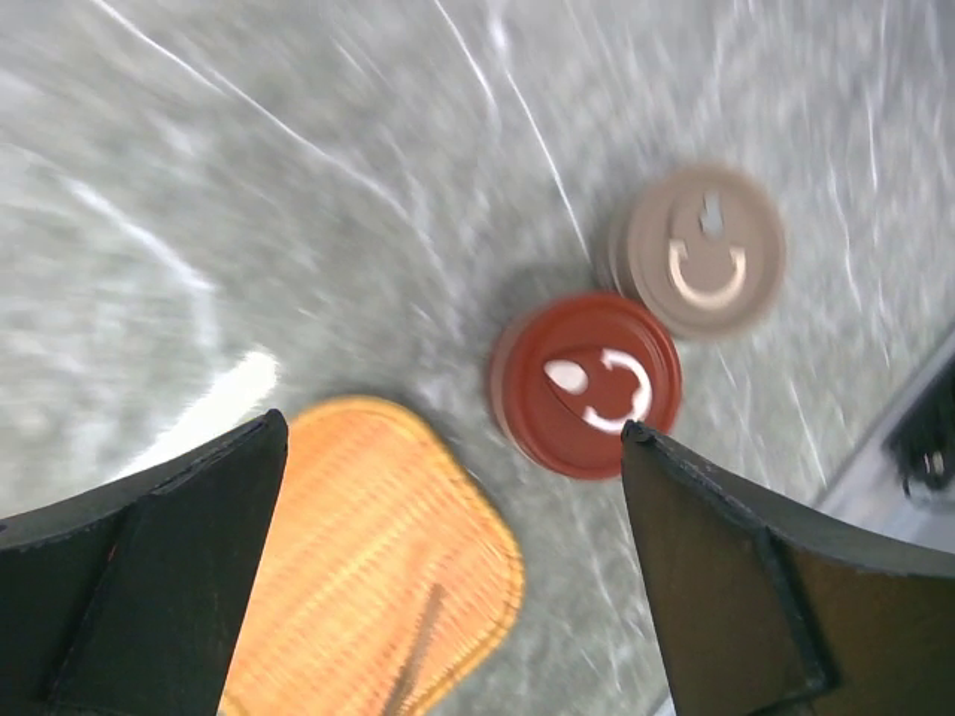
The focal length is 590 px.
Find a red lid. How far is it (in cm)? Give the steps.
Location: (585, 366)
Opposite edges: (515, 442), (655, 319)
Apparent size = sqrt((655 - 515)**2 + (442 - 319)**2) = 186 px
Physical size ~ 11.6 cm
Distance from the camera = focal length * physical size / apparent size = 590 * 11.6 / 186 = 36.8 cm
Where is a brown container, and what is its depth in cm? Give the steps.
Location: (697, 246)
Opposite edges: (634, 203), (773, 299)
Apparent size = sqrt((773 - 634)**2 + (299 - 203)**2) = 169 px
Physical size ~ 11.3 cm
Distance from the camera = focal length * physical size / apparent size = 590 * 11.3 / 169 = 39.4 cm
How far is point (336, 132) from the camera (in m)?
0.382
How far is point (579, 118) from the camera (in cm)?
42.3
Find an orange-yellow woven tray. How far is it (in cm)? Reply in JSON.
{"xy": [382, 525], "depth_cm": 38.0}
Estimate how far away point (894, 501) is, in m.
0.491
